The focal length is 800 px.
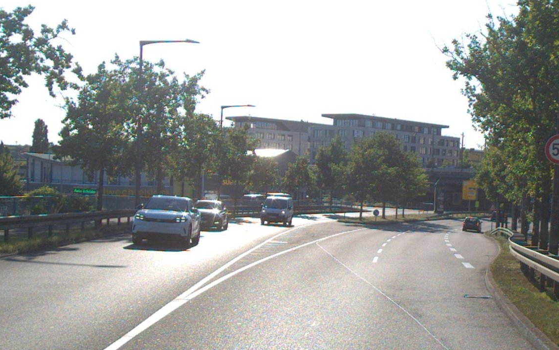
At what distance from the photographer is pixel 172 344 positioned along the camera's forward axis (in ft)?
28.6

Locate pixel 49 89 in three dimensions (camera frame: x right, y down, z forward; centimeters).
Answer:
(-625, -221, 2264)

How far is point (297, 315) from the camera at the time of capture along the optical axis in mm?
11336

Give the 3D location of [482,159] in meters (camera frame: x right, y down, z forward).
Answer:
(17.29, -1.23, 66.63)

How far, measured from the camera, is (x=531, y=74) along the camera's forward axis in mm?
19842

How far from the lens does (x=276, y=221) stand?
5636 centimetres

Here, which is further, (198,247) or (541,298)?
(198,247)

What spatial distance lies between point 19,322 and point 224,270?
8.58 m

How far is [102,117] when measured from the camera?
111 ft

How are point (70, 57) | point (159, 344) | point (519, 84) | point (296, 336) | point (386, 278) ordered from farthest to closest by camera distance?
point (70, 57) > point (519, 84) > point (386, 278) > point (296, 336) > point (159, 344)

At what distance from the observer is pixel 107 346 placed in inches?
335

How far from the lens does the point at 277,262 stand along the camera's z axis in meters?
21.7

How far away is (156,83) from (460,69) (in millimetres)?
28186

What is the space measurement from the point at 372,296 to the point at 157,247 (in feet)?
42.9

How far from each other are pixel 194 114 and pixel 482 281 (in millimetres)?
30824

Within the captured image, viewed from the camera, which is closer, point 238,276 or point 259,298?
point 259,298

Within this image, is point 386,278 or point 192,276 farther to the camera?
point 386,278

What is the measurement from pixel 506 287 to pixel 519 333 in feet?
17.1

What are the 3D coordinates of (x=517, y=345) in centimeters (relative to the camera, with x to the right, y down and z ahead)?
(284, 194, 923)

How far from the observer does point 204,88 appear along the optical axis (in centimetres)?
4734

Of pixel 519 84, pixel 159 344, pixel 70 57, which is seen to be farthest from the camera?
pixel 70 57

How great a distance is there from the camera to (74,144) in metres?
32.3

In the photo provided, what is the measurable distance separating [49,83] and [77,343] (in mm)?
15275
